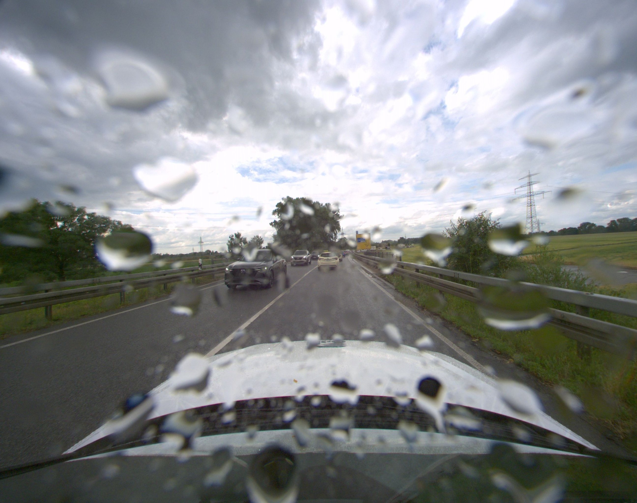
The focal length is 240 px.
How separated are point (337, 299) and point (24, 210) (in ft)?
106

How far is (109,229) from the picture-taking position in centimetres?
2946

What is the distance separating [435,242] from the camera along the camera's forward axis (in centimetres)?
1074

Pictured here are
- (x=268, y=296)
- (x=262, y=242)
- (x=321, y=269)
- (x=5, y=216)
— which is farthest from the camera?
(x=262, y=242)

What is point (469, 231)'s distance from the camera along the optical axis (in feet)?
28.6

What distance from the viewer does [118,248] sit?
997 inches

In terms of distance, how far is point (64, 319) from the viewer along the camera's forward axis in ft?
20.0

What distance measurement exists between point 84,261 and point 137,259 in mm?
5823

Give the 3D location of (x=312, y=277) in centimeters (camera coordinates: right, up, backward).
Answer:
(-63, -158, -1403)

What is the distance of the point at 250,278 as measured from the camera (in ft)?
34.3

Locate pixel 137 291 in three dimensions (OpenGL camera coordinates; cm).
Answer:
(-668, -149, -857)

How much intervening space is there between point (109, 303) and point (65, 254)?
76.8 feet

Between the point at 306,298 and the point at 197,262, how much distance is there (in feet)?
24.2

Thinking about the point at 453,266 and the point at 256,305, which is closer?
the point at 256,305

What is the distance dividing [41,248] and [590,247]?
385 ft

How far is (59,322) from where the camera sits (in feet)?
18.2

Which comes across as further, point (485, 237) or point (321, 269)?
point (321, 269)

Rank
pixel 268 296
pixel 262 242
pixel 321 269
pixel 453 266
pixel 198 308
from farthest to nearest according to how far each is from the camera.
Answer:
pixel 262 242 > pixel 321 269 > pixel 453 266 > pixel 268 296 > pixel 198 308

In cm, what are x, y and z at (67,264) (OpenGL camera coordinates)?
(-2727, -154, -2545)

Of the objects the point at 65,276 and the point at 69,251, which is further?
the point at 69,251

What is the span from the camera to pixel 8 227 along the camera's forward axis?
20516mm

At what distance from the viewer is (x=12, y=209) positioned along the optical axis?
2080 cm

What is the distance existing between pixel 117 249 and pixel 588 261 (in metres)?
73.0
